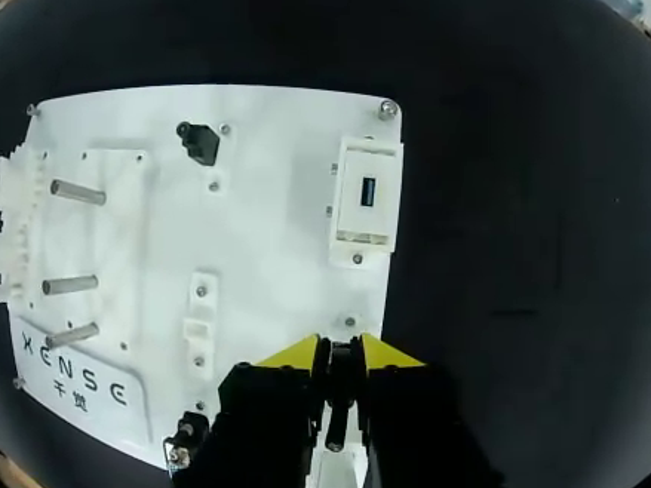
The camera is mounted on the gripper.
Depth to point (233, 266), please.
Approximately 15.5 cm
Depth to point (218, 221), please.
Approximately 15.6 cm
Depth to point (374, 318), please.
Approximately 15.3 cm
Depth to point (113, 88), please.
Approximately 16.6 cm
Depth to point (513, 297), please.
Approximately 16.3 cm
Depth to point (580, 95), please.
Approximately 15.8 cm
